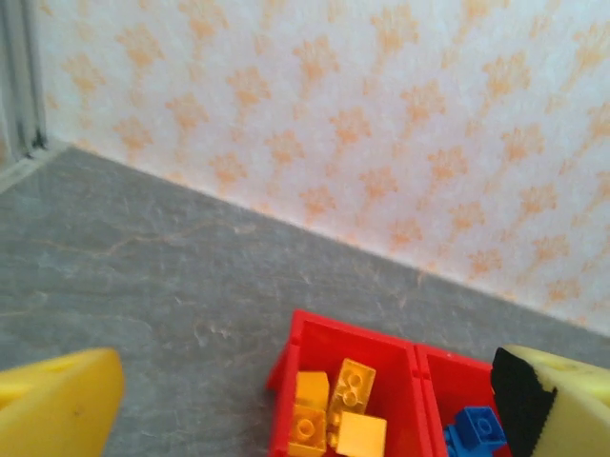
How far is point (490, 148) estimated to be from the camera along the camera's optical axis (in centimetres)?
49.2

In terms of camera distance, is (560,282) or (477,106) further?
(560,282)

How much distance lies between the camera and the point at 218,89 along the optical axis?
1.605ft

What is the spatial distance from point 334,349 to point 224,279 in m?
0.16

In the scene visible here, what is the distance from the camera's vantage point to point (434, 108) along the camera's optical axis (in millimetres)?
471

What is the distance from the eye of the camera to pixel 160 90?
19.64 inches

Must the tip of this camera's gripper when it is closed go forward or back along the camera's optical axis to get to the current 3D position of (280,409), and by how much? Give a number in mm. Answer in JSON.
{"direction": "forward", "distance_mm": 173}

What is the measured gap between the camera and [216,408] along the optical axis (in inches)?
12.87

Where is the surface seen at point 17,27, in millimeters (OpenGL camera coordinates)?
(-340, 244, -448)

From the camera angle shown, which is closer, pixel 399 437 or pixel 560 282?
pixel 399 437

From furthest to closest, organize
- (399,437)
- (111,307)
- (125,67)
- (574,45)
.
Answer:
(125,67) > (574,45) > (111,307) > (399,437)

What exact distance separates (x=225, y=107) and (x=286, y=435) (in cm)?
40.4

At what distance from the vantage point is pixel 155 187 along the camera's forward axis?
20.83 inches

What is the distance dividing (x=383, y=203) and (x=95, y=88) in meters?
0.43

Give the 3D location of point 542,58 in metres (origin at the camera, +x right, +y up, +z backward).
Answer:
(0.278, 0.196, -0.425)

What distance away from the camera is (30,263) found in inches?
14.76

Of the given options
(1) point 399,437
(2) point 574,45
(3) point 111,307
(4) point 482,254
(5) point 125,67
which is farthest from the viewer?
(4) point 482,254

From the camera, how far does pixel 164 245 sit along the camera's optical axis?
1.476 ft

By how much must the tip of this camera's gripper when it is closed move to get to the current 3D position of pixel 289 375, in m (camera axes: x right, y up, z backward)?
(-0.010, -0.077, -0.192)

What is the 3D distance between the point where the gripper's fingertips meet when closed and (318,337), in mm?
258

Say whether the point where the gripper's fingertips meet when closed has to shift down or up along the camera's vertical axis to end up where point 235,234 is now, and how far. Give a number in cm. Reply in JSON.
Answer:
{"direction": "up", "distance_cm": 2.8}

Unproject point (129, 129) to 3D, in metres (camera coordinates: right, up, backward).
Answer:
(-0.247, 0.144, -0.537)

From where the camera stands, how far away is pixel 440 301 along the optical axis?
54.2 cm

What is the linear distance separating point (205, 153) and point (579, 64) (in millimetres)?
478

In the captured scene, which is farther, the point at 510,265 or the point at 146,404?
the point at 510,265

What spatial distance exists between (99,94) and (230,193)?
0.22 m

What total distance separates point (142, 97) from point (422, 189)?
0.41 metres
